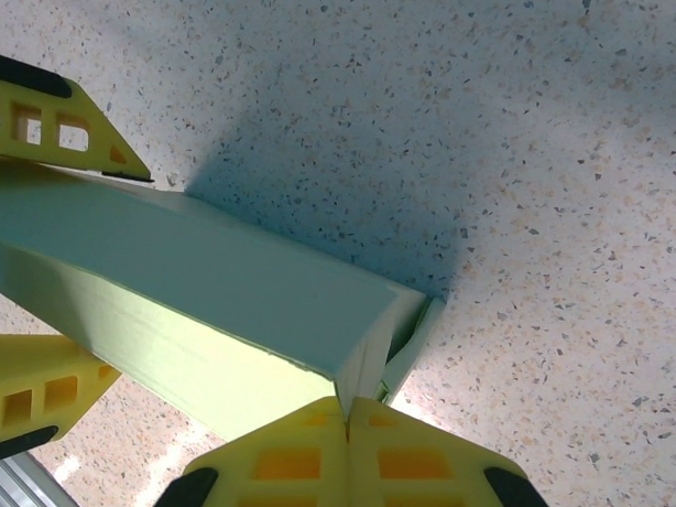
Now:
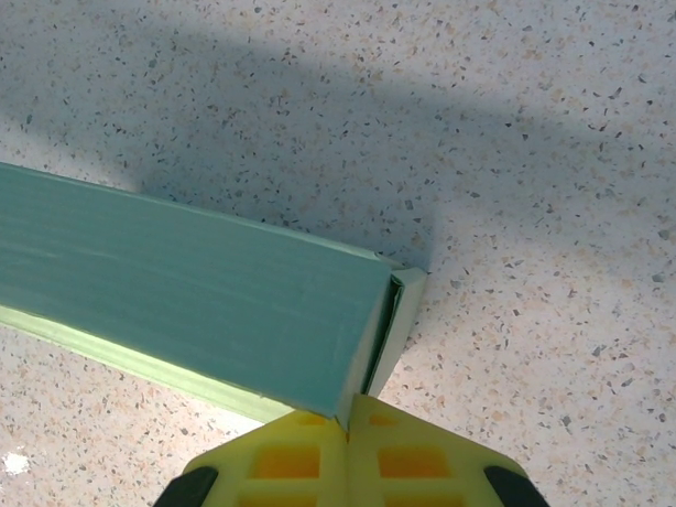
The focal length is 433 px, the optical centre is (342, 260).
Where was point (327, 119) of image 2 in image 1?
[388, 135]
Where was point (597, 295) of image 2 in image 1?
[648, 349]
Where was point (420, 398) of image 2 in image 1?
[454, 412]
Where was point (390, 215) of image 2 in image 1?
[444, 241]
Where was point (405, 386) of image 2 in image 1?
[442, 400]
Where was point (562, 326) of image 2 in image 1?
[605, 372]
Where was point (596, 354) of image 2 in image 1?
[636, 404]
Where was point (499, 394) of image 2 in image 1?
[531, 422]
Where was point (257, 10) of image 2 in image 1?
[323, 9]
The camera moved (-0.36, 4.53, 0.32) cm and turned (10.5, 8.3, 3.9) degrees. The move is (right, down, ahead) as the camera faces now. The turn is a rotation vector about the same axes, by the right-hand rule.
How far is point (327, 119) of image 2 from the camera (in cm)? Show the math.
Match in image 1: (388, 135)
Lens distortion: small
Without the rotation = (388, 135) rotated by (-10.5, -8.3, -3.9) degrees = (319, 217)
Parallax in y = 217 − 119 = 98 px
Pixels from centre = 217 − 260 = -43 px
Depth = (focal length × move down − pixels from centre × move ahead) ÷ parallax = (433 × 4.53 − (-43) × 0.32) ÷ 98 = (1961.49 − (-13.76)) ÷ 98 = 1975.25 ÷ 98 = 20.2 cm
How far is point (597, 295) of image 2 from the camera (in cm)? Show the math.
Match in image 1: (648, 349)
Lens distortion: small
Without the rotation = (648, 349) rotated by (-10.5, -8.3, -3.9) degrees = (582, 405)
Parallax in y = 405 − 295 = 110 px
Pixels from centre = 405 − 260 = 145 px
Depth = (focal length × move down − pixels from centre × move ahead) ÷ parallax = (433 × 4.53 − 145 × 0.32) ÷ 110 = (1961.49 − 46.4) ÷ 110 = 1915.09 ÷ 110 = 17.4 cm
